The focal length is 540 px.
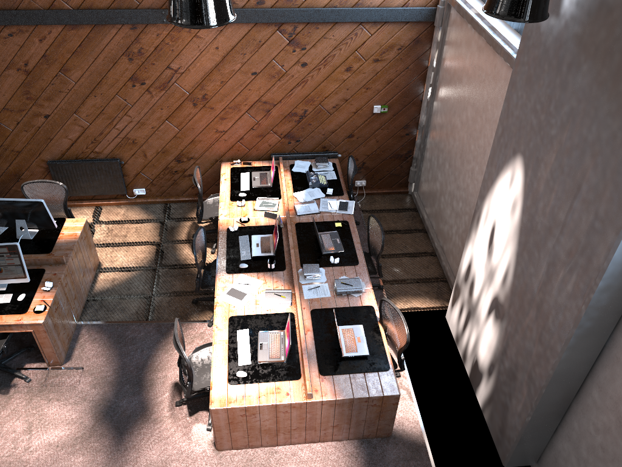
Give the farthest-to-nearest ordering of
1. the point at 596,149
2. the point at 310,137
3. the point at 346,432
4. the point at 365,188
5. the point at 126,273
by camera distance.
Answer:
1. the point at 365,188
2. the point at 310,137
3. the point at 126,273
4. the point at 346,432
5. the point at 596,149

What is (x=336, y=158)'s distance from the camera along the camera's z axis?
26.7 ft

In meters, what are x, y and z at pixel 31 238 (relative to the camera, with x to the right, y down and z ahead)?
(-3.36, 0.06, 6.49)

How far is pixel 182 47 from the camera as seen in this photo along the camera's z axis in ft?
22.7

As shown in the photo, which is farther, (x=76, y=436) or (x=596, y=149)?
(x=76, y=436)

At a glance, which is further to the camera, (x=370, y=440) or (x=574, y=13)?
(x=370, y=440)

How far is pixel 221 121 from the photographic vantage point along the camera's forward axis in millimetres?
7649

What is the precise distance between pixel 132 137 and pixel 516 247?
18.0 feet

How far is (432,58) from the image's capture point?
287 inches

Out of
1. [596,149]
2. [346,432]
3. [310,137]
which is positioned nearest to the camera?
[596,149]

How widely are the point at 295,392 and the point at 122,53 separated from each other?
15.8 ft

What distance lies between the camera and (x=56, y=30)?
6.65 meters

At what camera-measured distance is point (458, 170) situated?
677 cm

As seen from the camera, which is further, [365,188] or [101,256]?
[365,188]

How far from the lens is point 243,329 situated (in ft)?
18.0

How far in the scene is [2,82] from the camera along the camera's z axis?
698 centimetres

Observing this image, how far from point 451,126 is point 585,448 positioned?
13.4 ft

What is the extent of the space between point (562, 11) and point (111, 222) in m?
6.47

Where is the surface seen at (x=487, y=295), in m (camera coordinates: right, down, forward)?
(1.73, 0.60, 5.27)

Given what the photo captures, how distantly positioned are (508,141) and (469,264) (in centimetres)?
151

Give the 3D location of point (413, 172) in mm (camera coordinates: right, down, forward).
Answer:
(1601, -940, 8375)

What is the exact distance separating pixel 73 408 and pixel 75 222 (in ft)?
7.65

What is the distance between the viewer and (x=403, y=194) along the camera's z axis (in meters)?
8.70
